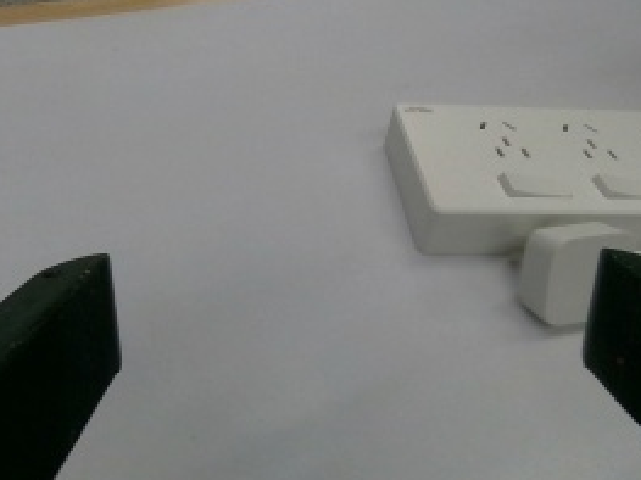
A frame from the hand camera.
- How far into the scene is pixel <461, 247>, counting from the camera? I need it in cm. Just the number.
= 23
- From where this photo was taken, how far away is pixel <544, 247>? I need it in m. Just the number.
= 0.20
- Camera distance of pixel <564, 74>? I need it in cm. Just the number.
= 38
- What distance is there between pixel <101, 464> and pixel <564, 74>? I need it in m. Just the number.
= 0.37
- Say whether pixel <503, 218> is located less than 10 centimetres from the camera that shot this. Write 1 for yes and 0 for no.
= 0
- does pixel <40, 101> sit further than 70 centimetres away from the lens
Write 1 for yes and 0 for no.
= 0
